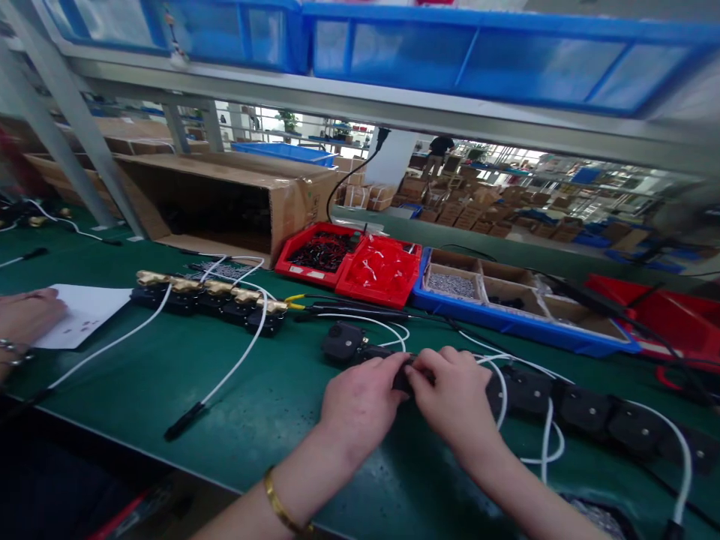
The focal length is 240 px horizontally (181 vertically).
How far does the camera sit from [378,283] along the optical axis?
515 mm

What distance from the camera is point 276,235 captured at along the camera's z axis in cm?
52.1

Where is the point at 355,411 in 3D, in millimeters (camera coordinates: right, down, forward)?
(-5, 187, 234)

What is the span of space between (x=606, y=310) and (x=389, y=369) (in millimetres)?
570

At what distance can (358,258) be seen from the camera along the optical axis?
1.756ft

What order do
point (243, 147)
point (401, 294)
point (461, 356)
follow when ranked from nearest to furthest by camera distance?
point (461, 356), point (401, 294), point (243, 147)

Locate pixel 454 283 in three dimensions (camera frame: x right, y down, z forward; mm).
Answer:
(233, 43, 594)

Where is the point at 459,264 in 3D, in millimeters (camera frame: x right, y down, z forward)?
(297, -23, 715)

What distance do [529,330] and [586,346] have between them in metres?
0.11

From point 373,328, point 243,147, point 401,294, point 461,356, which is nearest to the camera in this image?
point 461,356

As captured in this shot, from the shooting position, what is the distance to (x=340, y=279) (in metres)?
0.52

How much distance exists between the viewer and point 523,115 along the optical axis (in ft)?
0.97

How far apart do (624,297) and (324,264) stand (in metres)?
0.71

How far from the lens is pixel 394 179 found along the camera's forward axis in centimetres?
354.2

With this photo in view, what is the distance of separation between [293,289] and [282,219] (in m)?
0.21

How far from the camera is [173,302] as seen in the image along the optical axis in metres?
0.40

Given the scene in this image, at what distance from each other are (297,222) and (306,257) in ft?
0.42

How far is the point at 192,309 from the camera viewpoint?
0.41 metres

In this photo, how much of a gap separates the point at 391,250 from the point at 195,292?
0.43 m

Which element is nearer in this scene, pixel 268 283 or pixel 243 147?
pixel 268 283

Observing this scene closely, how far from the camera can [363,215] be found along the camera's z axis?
3.564 ft

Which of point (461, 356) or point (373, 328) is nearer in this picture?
point (461, 356)
